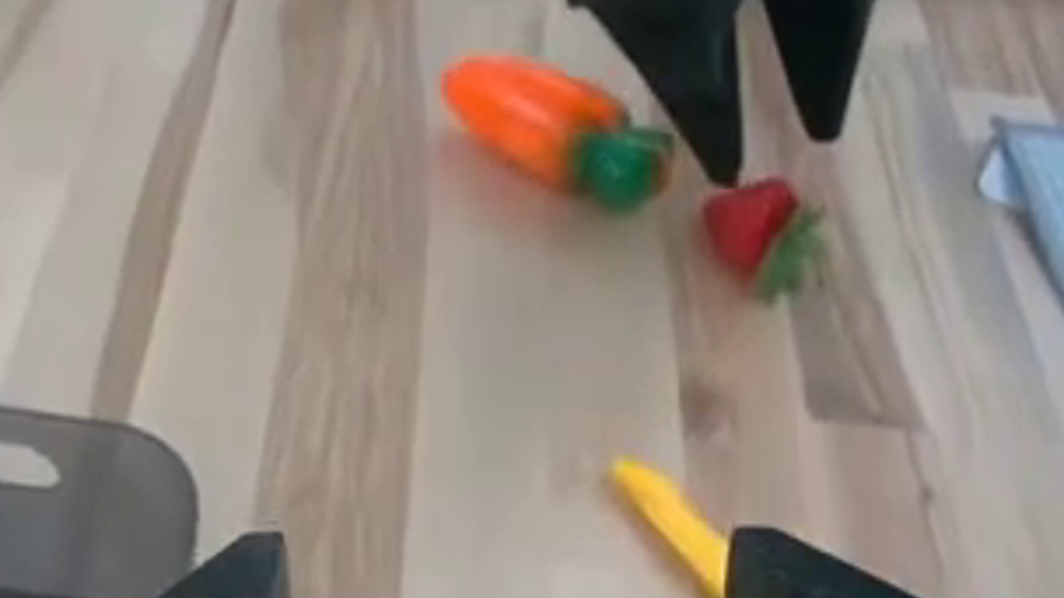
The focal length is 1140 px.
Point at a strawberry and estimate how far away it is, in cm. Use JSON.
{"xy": [761, 225], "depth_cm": 39.9}
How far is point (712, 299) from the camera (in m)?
0.407
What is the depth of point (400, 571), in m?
0.335
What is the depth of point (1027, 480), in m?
0.369
